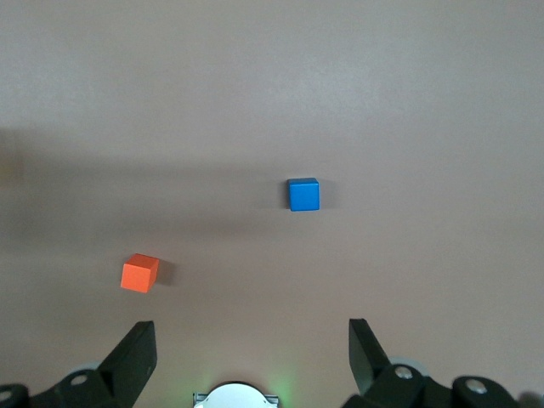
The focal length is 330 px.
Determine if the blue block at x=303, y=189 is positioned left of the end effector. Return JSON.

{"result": false}

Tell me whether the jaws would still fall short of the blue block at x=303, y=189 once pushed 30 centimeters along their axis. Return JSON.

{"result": true}

